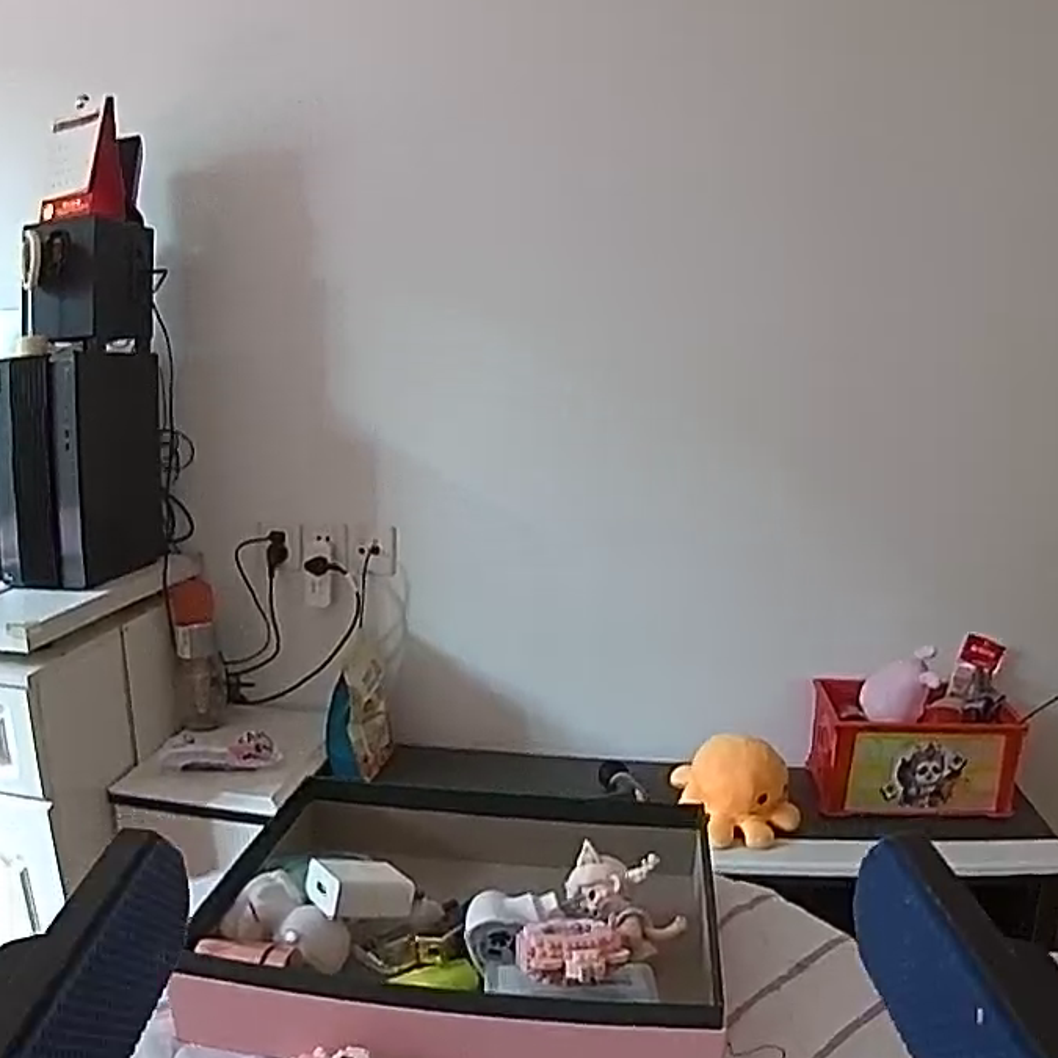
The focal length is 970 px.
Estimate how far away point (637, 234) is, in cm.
150.7
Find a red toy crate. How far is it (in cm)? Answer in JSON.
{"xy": [938, 764], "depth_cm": 137.9}
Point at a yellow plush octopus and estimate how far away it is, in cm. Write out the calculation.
Pixel: (737, 778)
Edges: (707, 739), (770, 842)
Span in the image = √((770 − 707)² + (842 − 739)²) = 121 px
True span ≈ 17.8 cm
Depth = focal length × true span / span in the image = 970 × 17.8 / 121 = 142.7 cm
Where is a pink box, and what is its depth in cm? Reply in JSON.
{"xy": [458, 842], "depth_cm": 65.5}
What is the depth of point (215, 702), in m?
1.646
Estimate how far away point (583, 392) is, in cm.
156.4
